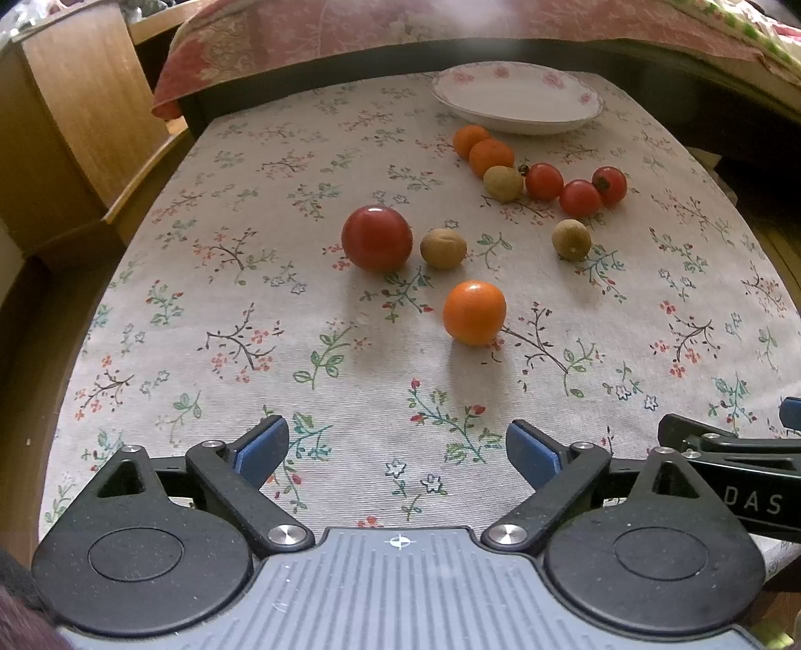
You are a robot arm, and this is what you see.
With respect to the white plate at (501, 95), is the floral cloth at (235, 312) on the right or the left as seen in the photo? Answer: Left
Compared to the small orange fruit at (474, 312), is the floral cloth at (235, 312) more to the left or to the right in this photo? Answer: Left
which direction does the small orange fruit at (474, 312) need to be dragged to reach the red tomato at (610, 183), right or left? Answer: Right
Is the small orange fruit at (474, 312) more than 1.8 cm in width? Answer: Yep
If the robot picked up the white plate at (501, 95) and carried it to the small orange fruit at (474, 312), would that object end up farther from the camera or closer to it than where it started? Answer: Closer
